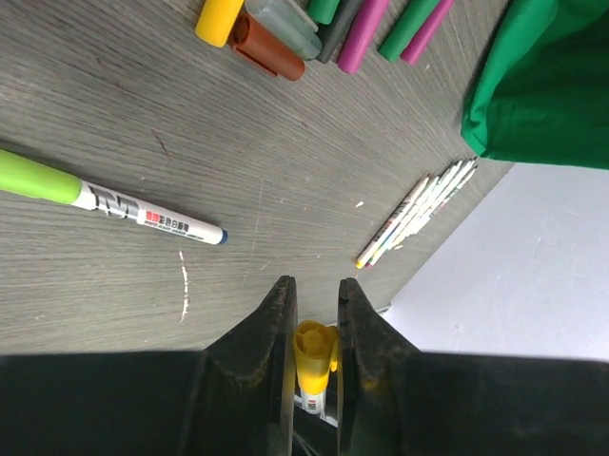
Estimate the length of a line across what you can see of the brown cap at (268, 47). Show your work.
Real size ~ 1.3 cm
Edge pixels: (255, 64), (276, 38)
Size in the image = sqrt((276 - 255)**2 + (64 - 38)**2) = 33 px
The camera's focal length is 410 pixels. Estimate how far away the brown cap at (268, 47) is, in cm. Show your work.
Depth = focal length * real size / size in the image = 410 * 1.3 / 33 = 16.2 cm
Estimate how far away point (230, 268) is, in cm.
28.4
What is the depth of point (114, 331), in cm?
24.0
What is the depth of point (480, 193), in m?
0.74
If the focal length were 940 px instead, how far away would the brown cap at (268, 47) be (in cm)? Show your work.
Depth = focal length * real size / size in the image = 940 * 1.3 / 33 = 37.0 cm
